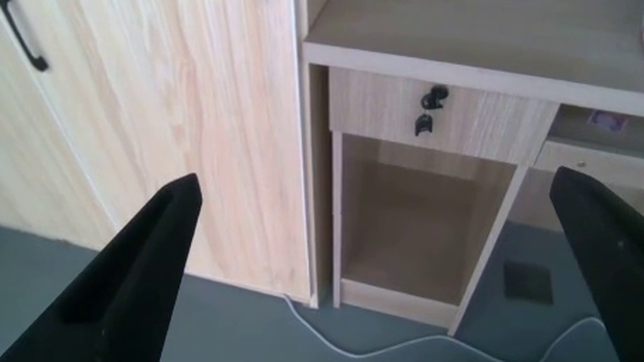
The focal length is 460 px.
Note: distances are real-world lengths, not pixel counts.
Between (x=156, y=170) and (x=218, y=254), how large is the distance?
240mm

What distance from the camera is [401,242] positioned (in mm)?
1077

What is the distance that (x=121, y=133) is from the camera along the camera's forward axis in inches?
31.48

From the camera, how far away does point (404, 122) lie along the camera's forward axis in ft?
2.149

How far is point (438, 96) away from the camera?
606 mm

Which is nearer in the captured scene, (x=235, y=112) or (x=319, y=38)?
(x=319, y=38)

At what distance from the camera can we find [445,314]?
1005mm

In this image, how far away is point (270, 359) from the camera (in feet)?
3.326

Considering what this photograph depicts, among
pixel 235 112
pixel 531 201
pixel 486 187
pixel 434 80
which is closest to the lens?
pixel 434 80

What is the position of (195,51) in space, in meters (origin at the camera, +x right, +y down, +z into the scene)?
(-0.174, -0.177, 0.647)

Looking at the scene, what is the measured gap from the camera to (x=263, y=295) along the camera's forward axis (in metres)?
1.119

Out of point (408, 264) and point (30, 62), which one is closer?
point (30, 62)

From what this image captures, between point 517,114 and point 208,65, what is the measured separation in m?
0.424

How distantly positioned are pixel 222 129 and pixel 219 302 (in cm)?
53.3

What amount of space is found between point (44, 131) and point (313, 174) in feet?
1.645

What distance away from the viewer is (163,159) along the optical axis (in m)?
0.819

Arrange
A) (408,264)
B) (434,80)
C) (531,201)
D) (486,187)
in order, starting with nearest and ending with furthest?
(434,80) → (486,187) → (408,264) → (531,201)

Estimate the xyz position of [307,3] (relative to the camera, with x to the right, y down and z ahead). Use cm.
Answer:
(-1.7, -21.8, 58.3)

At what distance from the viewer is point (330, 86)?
650 millimetres

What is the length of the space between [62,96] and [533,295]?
3.568 feet

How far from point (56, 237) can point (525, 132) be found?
1074mm

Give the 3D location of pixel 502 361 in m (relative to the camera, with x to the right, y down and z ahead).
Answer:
(0.405, 0.405, 1.003)

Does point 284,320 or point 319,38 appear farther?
point 284,320
